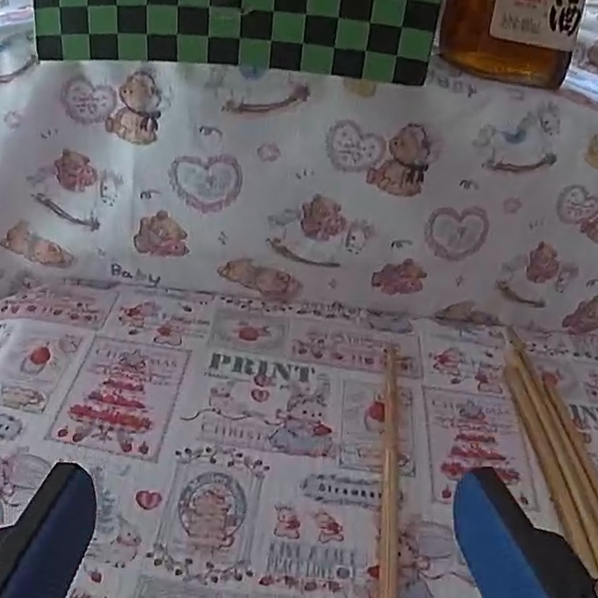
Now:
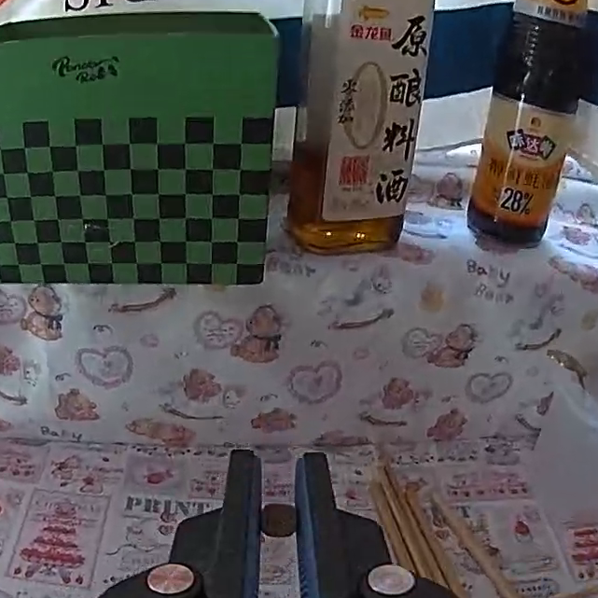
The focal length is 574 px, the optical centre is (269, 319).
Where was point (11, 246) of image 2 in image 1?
[111, 10]
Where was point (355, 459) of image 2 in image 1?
[485, 339]
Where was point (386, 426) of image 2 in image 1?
[522, 305]
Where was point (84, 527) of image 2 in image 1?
[155, 384]
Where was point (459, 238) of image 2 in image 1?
out of view
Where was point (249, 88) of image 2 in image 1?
out of view
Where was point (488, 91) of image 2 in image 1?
out of view
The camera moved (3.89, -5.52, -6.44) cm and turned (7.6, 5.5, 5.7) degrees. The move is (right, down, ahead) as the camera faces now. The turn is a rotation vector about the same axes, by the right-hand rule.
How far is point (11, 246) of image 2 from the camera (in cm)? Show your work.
In image 1: (111, 10)
Lens distortion: too large to triangulate
Depth by eye ≈ 28.2 cm
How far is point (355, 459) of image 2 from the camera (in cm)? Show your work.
In image 1: (485, 339)
Lens distortion: too large to triangulate
Depth by eye ≈ 39.9 cm
